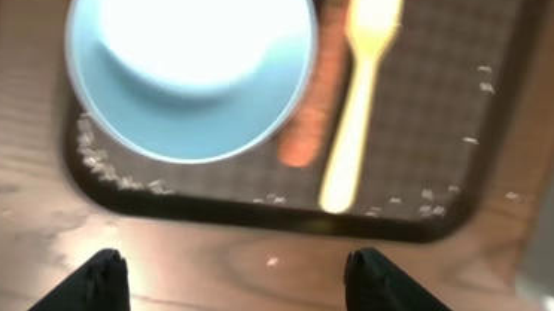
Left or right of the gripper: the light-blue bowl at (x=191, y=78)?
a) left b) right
a) left
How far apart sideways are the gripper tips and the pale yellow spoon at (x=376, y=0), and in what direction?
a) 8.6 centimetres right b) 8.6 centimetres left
a) 8.6 centimetres right
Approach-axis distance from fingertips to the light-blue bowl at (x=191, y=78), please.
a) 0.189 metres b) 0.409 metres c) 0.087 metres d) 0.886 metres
a) 0.189 metres
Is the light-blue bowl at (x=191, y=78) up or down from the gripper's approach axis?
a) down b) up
a) down
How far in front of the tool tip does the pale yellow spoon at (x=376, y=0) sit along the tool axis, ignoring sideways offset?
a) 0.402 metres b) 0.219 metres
b) 0.219 metres
